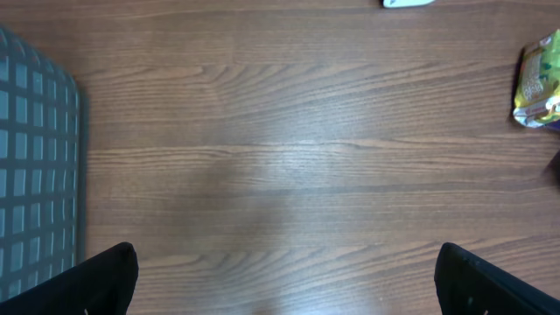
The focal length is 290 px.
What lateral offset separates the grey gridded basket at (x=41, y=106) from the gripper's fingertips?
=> left 27.4 centimetres
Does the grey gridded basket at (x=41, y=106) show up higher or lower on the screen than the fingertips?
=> higher
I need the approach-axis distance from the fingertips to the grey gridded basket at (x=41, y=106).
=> 24.5 centimetres
